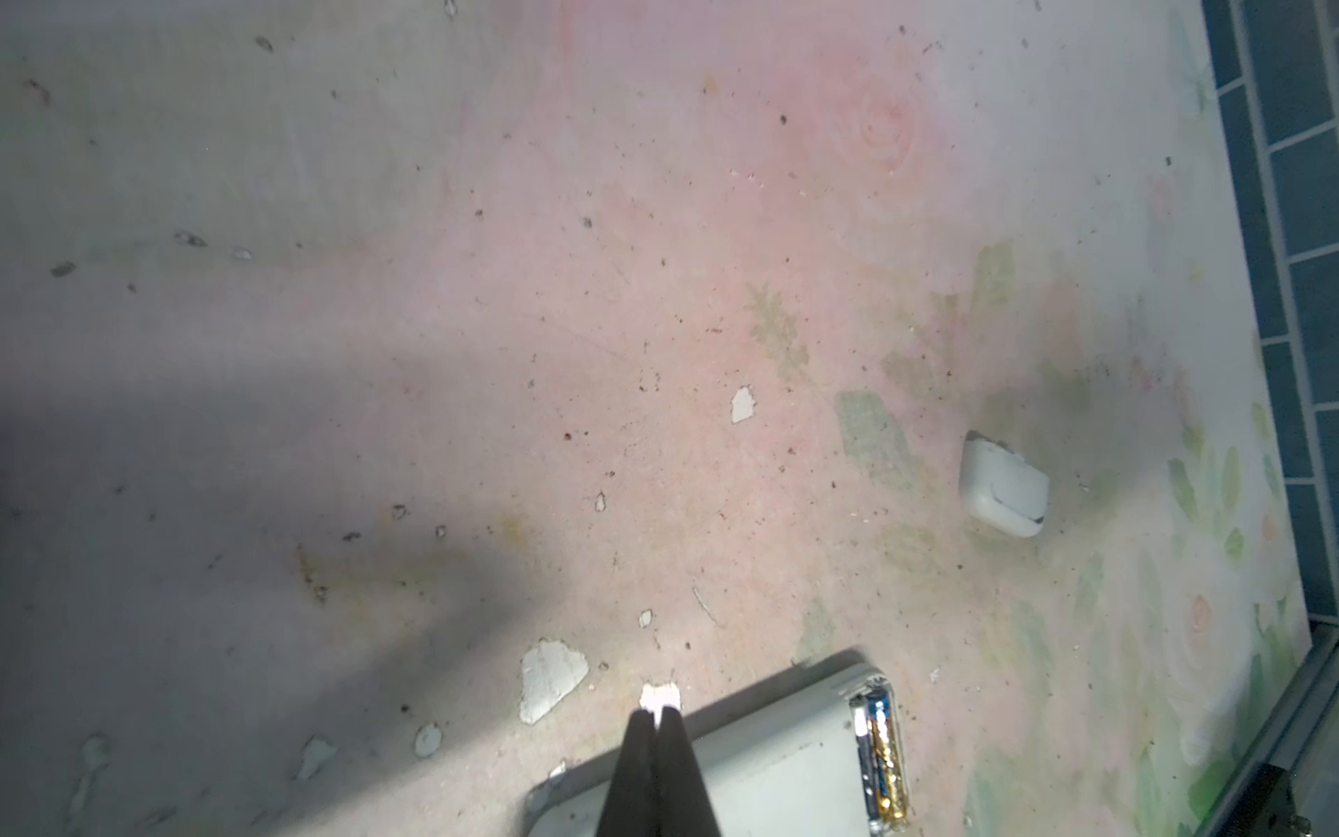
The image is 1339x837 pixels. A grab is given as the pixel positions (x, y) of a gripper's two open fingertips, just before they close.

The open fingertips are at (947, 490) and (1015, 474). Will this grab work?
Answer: No

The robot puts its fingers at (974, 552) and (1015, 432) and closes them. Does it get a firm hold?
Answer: Yes

